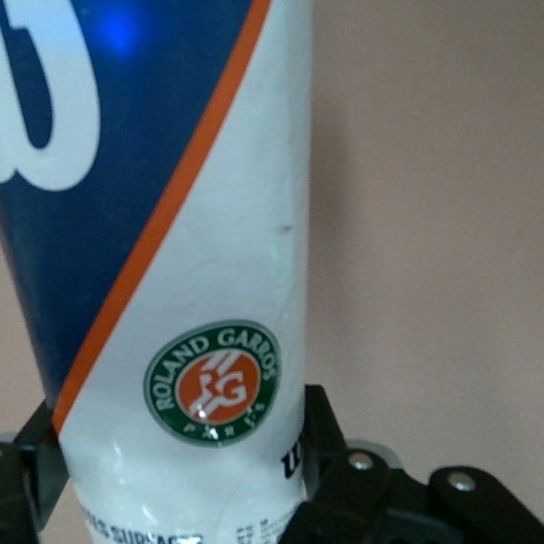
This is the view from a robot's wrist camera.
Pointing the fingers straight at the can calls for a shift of 3 mm to the left and 96 mm up.
